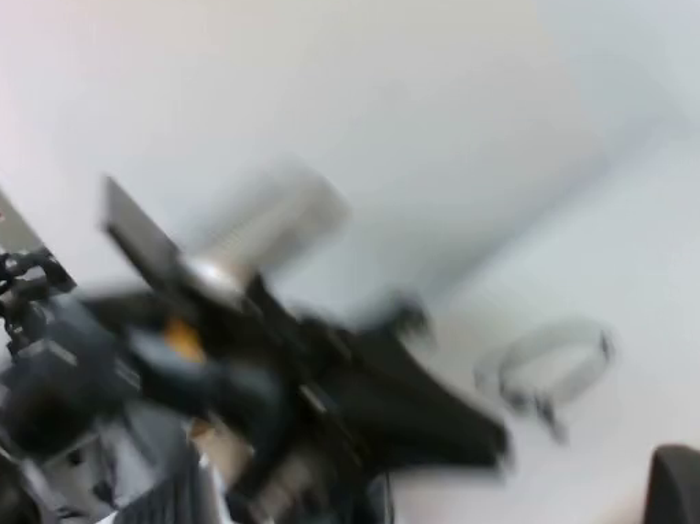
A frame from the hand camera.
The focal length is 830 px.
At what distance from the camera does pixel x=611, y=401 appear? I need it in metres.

0.856 metres.

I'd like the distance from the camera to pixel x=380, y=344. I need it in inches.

16.4 inches.

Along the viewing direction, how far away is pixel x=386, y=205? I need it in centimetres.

154.4 centimetres.

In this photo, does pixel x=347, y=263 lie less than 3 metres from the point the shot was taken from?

Yes.

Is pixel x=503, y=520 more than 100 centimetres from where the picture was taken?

No.

